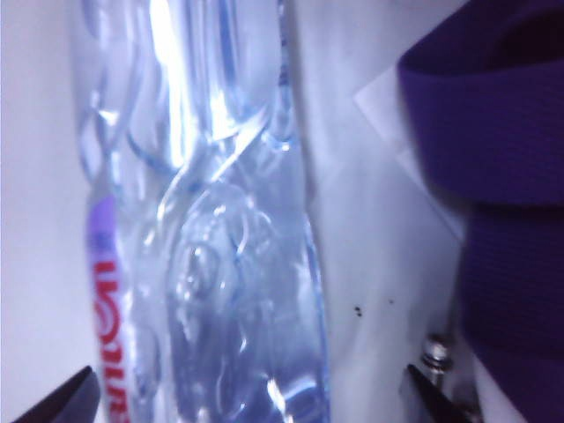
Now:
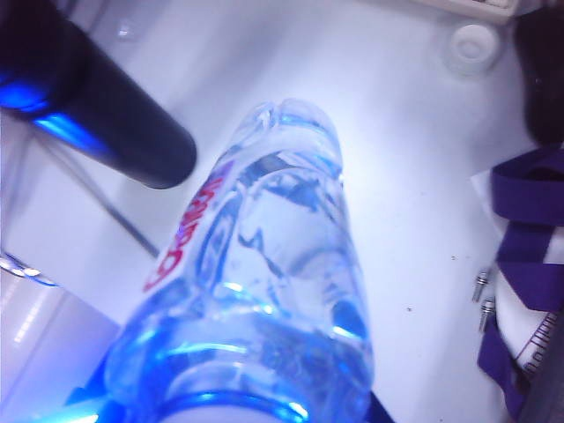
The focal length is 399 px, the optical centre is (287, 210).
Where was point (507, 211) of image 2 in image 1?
[460, 175]
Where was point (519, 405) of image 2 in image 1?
out of view
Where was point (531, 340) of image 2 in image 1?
out of view
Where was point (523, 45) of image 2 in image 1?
out of view
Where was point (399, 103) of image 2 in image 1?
out of view
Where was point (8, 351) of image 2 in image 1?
out of view
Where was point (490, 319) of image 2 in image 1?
out of view
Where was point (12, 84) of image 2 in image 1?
out of view
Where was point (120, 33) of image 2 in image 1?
out of view
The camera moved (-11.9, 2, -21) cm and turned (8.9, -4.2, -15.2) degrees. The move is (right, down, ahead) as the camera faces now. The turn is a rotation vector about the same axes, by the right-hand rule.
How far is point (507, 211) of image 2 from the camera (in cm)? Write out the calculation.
Same point in image 1: (460, 175)
Lens distortion: small
Corrected for the turn = (460, 175) rotated by (-8.9, 4.2, 15.2) degrees = (492, 289)
Disparity in y = 289 − 211 = 78 px
Pixels from centre = 289 − 210 = 79 px
Depth = (focal length × move down − pixels from centre × move ahead) ÷ disparity = (399 × 2 − 79 × (-21)) ÷ 78 = (798 − (-1659)) ÷ 78 = 2457 ÷ 78 = 31.5 cm
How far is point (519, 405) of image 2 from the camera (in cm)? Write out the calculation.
Same point in image 1: out of view, so can't triangulate
Estimated depth ≈ 27.5 cm
